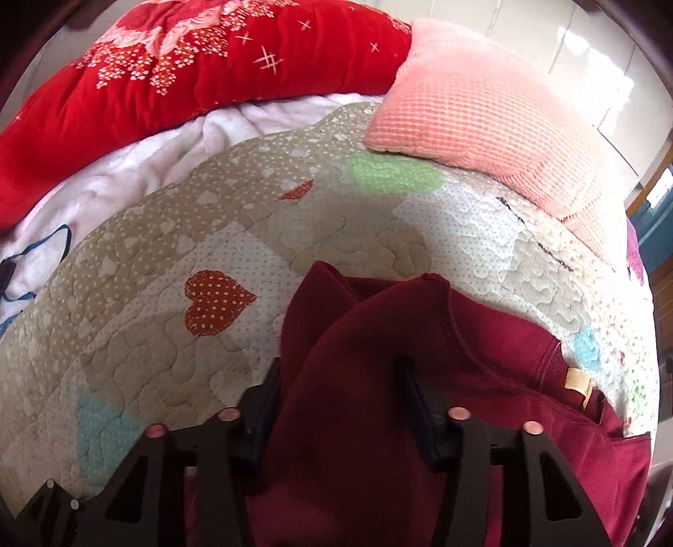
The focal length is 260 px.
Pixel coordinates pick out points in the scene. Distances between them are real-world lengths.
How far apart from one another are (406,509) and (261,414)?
0.07 meters

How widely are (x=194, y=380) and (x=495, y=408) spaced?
0.16 m

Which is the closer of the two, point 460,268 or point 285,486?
point 285,486

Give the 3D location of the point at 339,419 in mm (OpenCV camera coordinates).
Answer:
(0, 47, 94)

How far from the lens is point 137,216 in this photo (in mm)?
153

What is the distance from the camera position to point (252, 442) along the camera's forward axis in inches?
2.66

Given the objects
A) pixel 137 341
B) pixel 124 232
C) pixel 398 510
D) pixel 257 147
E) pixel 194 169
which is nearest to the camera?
pixel 398 510

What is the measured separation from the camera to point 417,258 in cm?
17.2

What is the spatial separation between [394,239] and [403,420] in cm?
12.2

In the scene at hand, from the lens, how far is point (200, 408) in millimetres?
109

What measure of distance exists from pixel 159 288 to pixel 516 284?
0.846 feet

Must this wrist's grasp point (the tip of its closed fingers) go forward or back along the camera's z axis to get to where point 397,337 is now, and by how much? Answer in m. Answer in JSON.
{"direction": "back", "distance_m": 0.021}

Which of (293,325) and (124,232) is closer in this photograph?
(293,325)

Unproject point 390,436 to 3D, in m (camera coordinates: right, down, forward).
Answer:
(0.022, 0.057, 0.096)

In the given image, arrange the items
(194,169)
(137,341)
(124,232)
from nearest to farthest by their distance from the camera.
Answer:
(137,341) → (124,232) → (194,169)

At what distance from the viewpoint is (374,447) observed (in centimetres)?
9.3

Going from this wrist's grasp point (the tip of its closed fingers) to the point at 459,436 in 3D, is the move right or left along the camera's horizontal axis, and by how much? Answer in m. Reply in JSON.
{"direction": "right", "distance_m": 0.036}

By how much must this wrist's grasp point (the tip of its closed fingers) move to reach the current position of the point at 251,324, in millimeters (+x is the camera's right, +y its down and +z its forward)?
(-48, -23, 6)

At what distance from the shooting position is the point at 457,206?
19.8cm

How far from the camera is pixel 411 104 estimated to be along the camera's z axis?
0.18 metres

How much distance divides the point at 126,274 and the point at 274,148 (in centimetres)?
17.3

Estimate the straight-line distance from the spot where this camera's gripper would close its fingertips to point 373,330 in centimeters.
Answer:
3.6

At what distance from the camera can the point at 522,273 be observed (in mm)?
178

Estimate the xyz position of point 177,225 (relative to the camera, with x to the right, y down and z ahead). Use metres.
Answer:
(-0.117, -0.054, 0.159)

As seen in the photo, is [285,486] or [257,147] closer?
[285,486]

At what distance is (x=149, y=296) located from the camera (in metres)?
0.13

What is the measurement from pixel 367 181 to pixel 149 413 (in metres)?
0.23
